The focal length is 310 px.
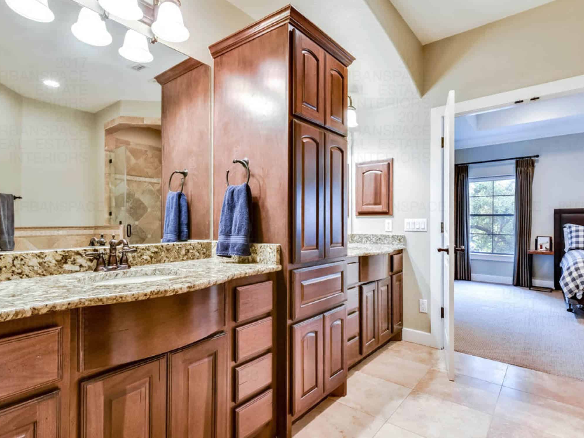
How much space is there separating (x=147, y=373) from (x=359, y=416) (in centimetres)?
133

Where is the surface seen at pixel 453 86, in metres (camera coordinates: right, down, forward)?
(1.41, -1.16, 2.68)

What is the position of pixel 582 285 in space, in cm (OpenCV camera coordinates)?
(336, 77, 354)

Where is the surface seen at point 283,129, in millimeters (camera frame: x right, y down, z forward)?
(-43, -458, 1585)

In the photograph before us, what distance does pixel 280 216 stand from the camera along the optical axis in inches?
63.2

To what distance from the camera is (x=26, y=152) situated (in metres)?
1.30

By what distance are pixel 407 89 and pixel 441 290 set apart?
6.02 feet

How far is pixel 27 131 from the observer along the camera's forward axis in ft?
4.26

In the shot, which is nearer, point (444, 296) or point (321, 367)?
point (321, 367)

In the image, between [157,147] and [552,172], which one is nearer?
[157,147]

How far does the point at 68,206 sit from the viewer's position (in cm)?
141

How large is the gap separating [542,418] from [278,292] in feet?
5.59

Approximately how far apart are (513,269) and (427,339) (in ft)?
12.2

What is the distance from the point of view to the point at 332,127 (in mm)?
1883

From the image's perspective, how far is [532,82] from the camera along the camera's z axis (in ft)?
7.58

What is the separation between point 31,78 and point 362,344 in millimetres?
2516

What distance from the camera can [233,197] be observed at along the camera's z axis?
5.50ft

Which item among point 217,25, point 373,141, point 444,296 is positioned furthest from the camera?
point 373,141

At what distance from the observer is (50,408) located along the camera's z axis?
33.7 inches

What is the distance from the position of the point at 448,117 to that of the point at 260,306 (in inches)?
77.4

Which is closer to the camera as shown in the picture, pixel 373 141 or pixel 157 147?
pixel 157 147

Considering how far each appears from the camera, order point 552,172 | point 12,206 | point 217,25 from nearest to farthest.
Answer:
point 12,206 → point 217,25 → point 552,172

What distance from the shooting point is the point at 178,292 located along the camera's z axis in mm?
1074
